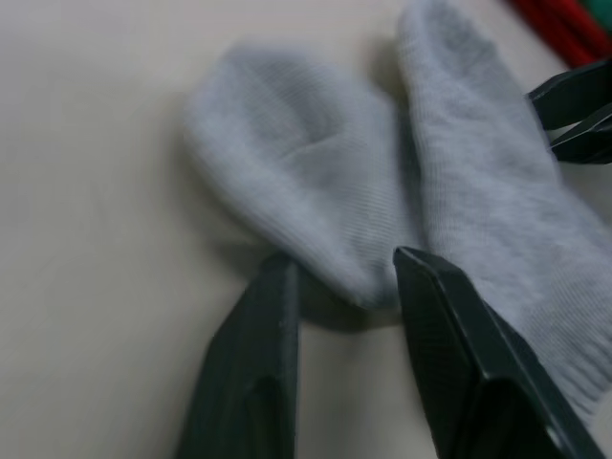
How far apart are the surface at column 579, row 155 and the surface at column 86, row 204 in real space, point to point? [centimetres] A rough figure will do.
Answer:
21 cm.
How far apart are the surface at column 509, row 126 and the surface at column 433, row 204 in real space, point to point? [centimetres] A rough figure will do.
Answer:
6 cm.
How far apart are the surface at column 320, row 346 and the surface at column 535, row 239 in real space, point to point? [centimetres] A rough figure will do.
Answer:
9 cm.
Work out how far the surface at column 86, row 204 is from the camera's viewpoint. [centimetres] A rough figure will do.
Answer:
8 cm.
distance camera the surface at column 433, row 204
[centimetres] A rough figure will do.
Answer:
12 cm.
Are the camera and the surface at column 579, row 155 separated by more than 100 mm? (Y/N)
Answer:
Y.
